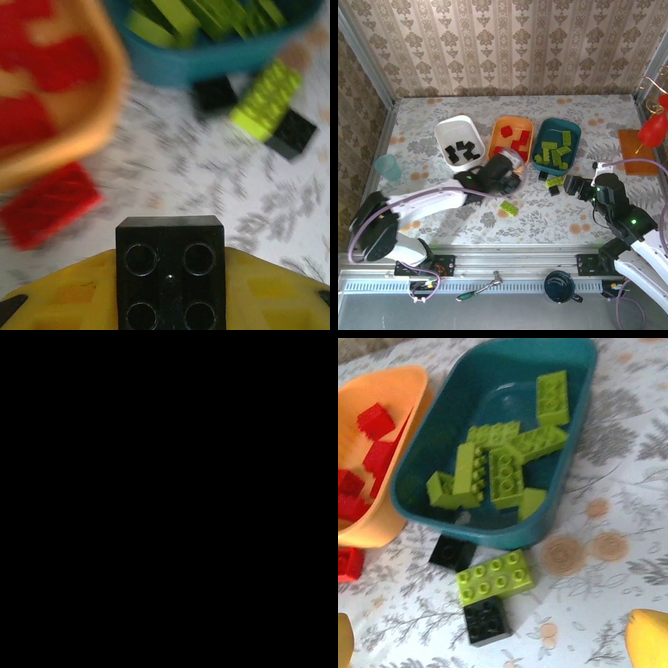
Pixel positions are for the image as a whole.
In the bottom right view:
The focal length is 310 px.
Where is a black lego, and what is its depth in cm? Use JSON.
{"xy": [485, 620], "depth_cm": 25.2}
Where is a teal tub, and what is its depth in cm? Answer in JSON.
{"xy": [491, 534], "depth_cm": 23.5}
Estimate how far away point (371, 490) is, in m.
0.40
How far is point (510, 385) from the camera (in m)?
0.40
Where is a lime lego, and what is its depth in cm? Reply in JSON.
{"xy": [495, 575], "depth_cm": 26.8}
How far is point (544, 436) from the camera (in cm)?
32.2
